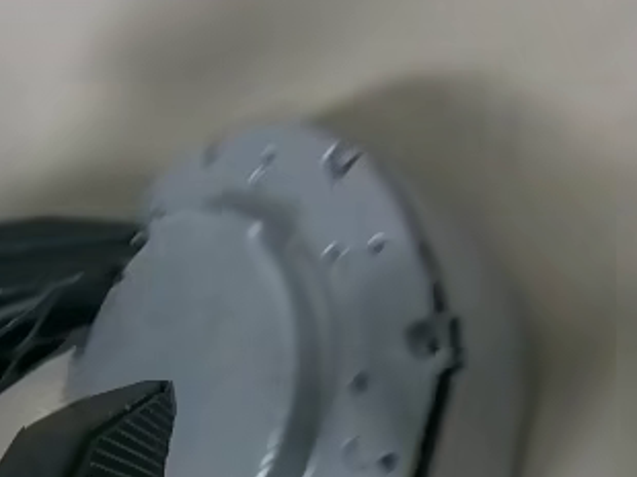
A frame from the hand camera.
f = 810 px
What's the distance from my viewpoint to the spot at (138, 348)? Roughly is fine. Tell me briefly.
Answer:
In this image, the depth of the spot at (138, 348) is roughly 5 inches.
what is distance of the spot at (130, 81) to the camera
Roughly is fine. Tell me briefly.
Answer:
Seen from the camera, the spot at (130, 81) lies at a depth of 9 inches.
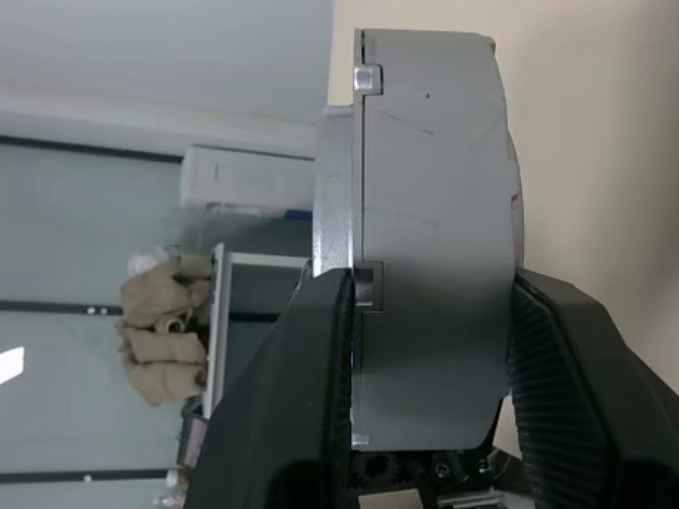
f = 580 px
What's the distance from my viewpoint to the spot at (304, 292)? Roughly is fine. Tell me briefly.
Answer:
In this image, the depth of the spot at (304, 292) is roughly 3 inches.
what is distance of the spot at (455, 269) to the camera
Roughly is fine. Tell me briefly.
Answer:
Seen from the camera, the spot at (455, 269) lies at a depth of 3 inches.
